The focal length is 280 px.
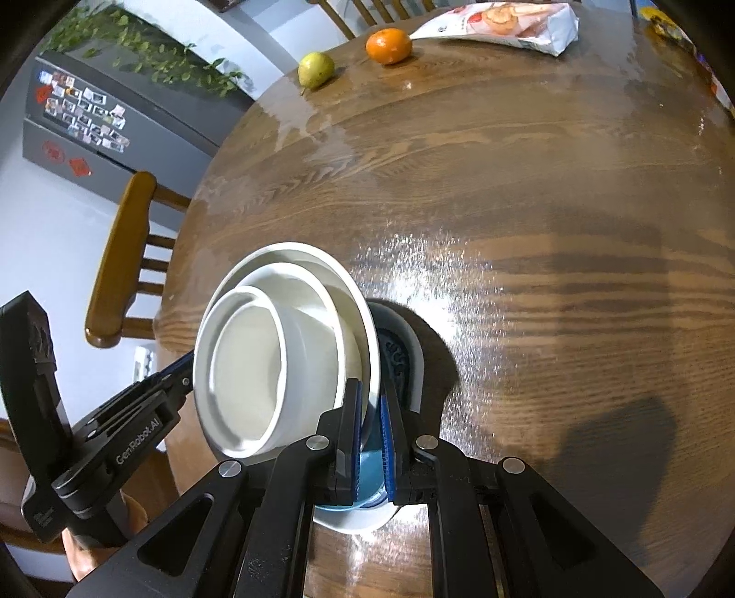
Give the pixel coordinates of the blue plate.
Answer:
(370,477)

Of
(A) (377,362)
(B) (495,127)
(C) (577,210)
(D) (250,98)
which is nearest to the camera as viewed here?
(A) (377,362)

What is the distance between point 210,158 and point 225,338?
1.206 metres

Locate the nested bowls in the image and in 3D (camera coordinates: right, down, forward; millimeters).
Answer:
[257, 368], at (-64, 32, 157)

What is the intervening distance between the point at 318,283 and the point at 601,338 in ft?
0.518

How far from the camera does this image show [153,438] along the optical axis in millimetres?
93

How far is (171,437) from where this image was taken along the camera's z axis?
30.7 centimetres

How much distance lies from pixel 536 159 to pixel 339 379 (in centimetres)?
20.2

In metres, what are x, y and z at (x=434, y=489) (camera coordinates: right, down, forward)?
(0.018, 0.045, 0.062)

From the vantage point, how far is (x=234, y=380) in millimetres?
154

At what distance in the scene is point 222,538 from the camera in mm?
42

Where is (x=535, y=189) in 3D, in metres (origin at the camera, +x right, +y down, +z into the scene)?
(0.117, -0.086, 0.156)

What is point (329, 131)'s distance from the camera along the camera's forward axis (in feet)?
0.923

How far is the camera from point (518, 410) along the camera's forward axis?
0.135 meters

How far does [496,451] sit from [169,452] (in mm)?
420

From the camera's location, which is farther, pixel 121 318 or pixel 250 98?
pixel 250 98

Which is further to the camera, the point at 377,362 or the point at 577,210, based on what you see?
the point at 577,210

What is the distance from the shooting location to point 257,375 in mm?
157

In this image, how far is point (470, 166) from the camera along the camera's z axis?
185mm
